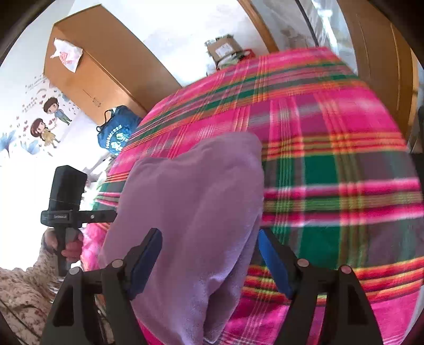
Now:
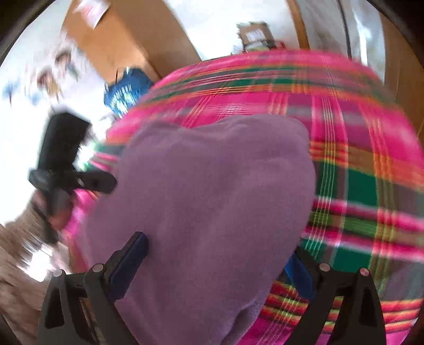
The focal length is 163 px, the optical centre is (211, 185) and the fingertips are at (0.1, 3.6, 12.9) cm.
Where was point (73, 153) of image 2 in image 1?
[78, 198]
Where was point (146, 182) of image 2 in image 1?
[142, 209]
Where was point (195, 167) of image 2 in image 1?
[173, 191]
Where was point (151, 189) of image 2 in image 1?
[146, 213]
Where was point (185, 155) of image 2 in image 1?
[168, 182]
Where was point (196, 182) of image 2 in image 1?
[175, 202]
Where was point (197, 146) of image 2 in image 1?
[176, 173]
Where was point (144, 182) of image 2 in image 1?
[141, 209]
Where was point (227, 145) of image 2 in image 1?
[197, 168]
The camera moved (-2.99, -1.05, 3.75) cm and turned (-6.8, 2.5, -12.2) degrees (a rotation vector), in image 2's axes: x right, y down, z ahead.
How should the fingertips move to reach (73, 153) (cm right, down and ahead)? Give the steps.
In image 1: (78, 198)
Lens distortion: too large to triangulate
Depth by eye ≈ 16.0 cm
Right of the camera ≈ -19.0 cm
Down from the camera ≈ -4.4 cm
From the fingertips = (right, down, depth) - fingertips = (-19.0, -4.4, 16.0) - (0.1, 3.6, 12.9) = (-19.1, -8.0, 3.1) cm
Between the fingers? no
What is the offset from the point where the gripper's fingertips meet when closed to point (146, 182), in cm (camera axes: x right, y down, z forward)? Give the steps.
In image 1: (142, 209)
Lens distortion: too large to triangulate
Depth by eye ≈ 13.4 cm
Right of the camera ≈ -5.7 cm
Down from the camera ≈ -0.3 cm
From the fingertips = (right, down, depth) - fingertips = (-5.7, -0.3, 13.4) - (0.1, 3.6, 12.9) = (-5.8, -3.9, 0.5) cm
Between the fingers? no
